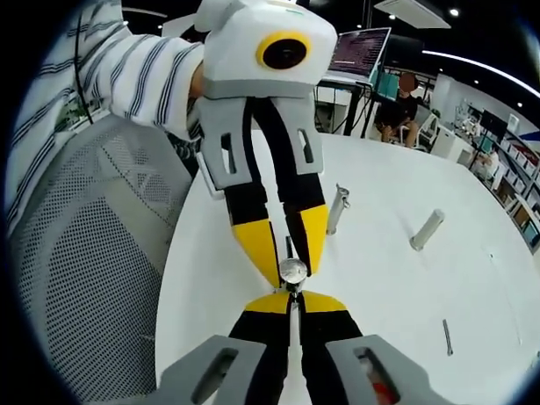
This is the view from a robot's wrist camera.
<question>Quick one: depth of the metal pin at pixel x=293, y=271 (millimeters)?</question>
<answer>approx. 113 mm</answer>
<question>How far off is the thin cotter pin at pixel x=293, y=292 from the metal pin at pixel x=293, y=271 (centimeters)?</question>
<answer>approx. 1.5 cm</answer>
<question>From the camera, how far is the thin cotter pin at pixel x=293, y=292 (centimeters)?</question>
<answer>approx. 11.1 cm</answer>
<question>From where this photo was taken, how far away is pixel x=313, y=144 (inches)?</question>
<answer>approx. 4.8 in</answer>
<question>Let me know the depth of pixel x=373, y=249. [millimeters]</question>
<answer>approx. 203 mm</answer>
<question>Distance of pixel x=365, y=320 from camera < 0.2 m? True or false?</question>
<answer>true</answer>
